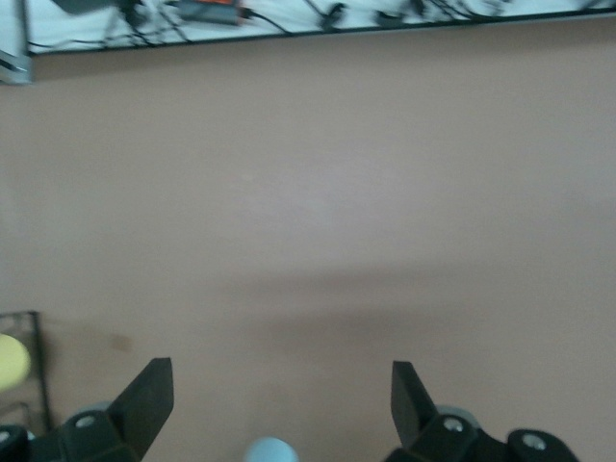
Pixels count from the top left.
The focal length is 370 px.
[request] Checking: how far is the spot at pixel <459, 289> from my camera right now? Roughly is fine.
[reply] Approximately 56 centimeters.
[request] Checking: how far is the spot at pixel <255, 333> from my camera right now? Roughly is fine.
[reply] Approximately 58 centimeters.
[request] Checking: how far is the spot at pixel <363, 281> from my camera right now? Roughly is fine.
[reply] Approximately 57 centimeters.
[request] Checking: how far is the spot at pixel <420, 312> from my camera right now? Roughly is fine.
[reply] Approximately 56 centimeters.
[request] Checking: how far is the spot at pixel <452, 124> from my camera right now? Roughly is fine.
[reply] Approximately 56 centimeters.
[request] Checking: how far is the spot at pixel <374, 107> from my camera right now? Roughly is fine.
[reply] Approximately 56 centimeters.
